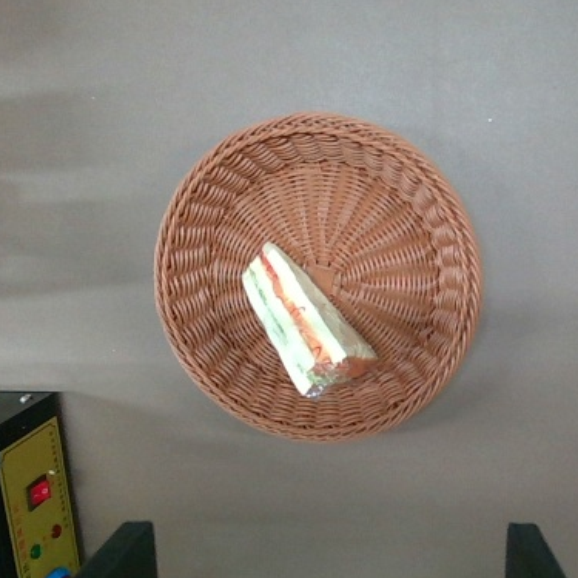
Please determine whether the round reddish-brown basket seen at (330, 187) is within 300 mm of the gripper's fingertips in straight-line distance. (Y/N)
N
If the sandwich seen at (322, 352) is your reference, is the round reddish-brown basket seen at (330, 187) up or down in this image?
up
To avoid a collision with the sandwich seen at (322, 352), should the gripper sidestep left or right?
right
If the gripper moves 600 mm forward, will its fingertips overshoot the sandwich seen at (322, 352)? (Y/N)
Y
